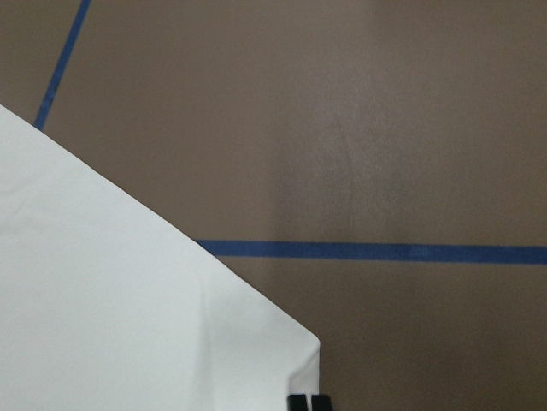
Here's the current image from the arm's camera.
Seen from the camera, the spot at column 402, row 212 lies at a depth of 235 mm.
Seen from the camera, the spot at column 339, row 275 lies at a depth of 226 mm.
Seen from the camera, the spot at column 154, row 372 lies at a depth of 221 mm.
